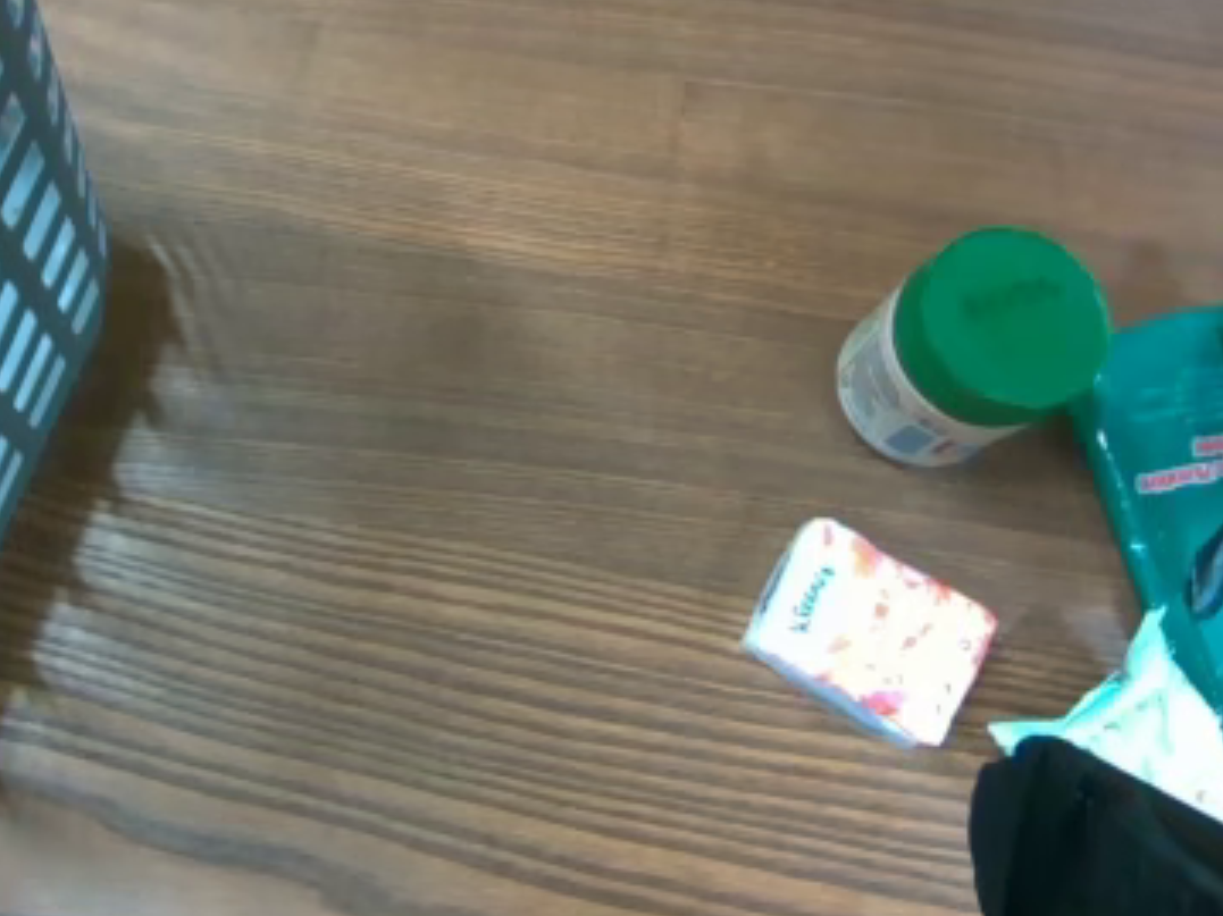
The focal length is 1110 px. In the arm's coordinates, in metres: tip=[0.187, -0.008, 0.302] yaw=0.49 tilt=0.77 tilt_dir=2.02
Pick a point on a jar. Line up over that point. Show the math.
Jar: pixel (969, 355)
Where the gripper would land: (430, 772)
Gap right in the image ≈ 0.177 m
Gap up in the image ≈ 0.134 m
Image right, in the arm's axes = (cos(yaw), sin(yaw)) = (cos(0.49), sin(0.49)) = (0.882, 0.471)
Image up, in the arm's axes = (-sin(yaw), cos(yaw)) = (-0.471, 0.882)
Move = gap right × image right + gap up × image up = 0.177 × (0.882, 0.471) + 0.134 × (-0.471, 0.882) = (0.093, 0.202) m
Target = tip + move = (0.187, -0.008) + (0.093, 0.202) = (0.280, 0.194) m
Length of the move = √(0.093² + 0.202²) = 0.222 m
Already lined up (within 0.02 m)? 0.222 ≥ 0.02, so no
